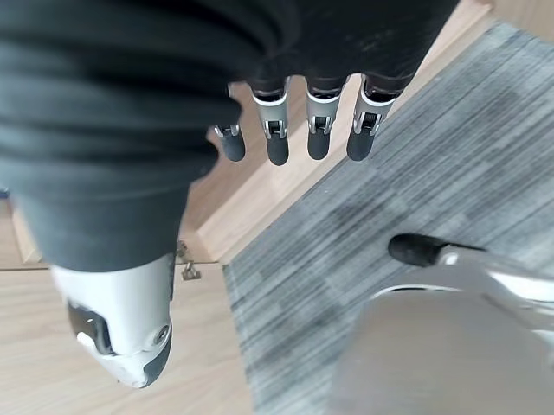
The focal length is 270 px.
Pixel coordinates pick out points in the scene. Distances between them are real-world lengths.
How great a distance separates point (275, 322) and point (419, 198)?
453 millimetres

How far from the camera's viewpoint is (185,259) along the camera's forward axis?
65.3 centimetres

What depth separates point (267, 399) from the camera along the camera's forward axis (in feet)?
2.287

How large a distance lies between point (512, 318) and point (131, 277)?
0.243 metres

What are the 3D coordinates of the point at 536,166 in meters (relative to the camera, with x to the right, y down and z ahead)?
(0.507, -0.102, 0.501)

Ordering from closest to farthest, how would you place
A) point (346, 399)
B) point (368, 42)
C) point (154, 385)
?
point (368, 42) < point (346, 399) < point (154, 385)

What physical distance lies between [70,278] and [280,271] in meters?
0.669

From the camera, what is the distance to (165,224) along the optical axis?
6.8 centimetres

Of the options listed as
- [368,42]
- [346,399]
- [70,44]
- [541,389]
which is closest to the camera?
[70,44]

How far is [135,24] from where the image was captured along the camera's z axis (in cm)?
3.8

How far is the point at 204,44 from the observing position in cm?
4.5

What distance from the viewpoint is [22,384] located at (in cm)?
31.8

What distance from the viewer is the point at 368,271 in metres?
0.621

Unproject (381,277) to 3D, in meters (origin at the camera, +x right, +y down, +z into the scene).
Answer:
(0.261, 0.126, 0.607)

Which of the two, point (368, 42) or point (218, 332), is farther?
point (218, 332)

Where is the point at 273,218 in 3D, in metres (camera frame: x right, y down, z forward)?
(0.026, -0.007, 0.725)

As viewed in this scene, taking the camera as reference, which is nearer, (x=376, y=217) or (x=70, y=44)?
(x=70, y=44)

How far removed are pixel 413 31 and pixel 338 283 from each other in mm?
633

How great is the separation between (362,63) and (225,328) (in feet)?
2.241

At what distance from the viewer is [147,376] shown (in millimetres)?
104

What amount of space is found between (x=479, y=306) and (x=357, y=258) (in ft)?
1.446

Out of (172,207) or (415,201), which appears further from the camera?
(415,201)

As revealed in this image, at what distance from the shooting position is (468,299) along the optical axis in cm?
20.8
